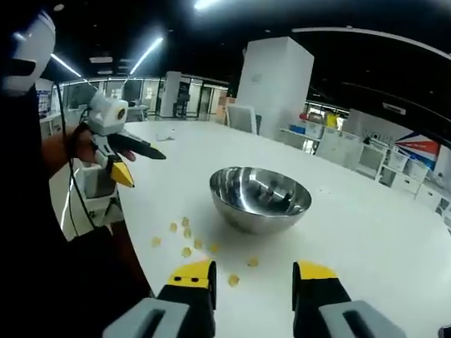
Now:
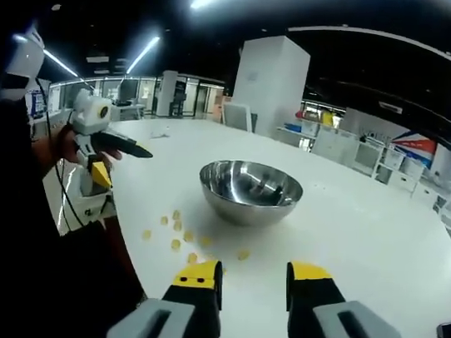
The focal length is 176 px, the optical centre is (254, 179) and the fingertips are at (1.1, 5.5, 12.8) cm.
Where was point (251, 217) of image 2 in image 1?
[261, 226]
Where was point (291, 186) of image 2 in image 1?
[300, 194]
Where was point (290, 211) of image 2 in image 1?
[299, 219]
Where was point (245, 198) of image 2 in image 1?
[254, 205]
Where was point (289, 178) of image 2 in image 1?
[298, 186]
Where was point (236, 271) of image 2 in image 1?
[246, 278]
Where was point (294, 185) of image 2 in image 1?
[303, 193]
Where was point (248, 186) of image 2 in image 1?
[257, 193]
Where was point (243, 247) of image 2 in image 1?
[252, 254]
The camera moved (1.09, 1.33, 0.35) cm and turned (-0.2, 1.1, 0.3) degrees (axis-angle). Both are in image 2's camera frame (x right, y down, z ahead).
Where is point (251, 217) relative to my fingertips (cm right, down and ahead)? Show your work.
Match in image 1: (261, 226)
Lens distortion: small
Corrected for the turn = (261, 226) rotated by (0.2, -1.1, -0.3) degrees = (258, 225)
Parallax in y = 225 − 217 = 8 px, too small to triangulate
Depth ≈ 25.9 cm
Right of the camera ≈ -0.4 cm
Down from the camera ≈ 5.8 cm
Offset = (right, down, depth) − fingertips = (-0.4, 5.8, 25.9) − (1.1, 5.5, 12.8) = (-1.5, 0.3, 13.1) cm
Is that point where the fingertips would close? no
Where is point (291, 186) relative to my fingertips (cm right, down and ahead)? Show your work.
Match in image 1: (300, 194)
Lens distortion: small
Corrected for the turn = (300, 194) rotated by (0.2, -1.1, -0.3) degrees = (296, 193)
Parallax in y = 193 − 186 = 7 px, too small to triangulate
Depth ≈ 35.5 cm
Right of the camera ≈ 7.6 cm
Down from the camera ≈ 1.6 cm
Offset = (right, down, depth) − fingertips = (7.6, 1.6, 35.5) − (1.1, 5.5, 12.8) = (6.5, -3.9, 22.7) cm
Is that point where the fingertips would close? no
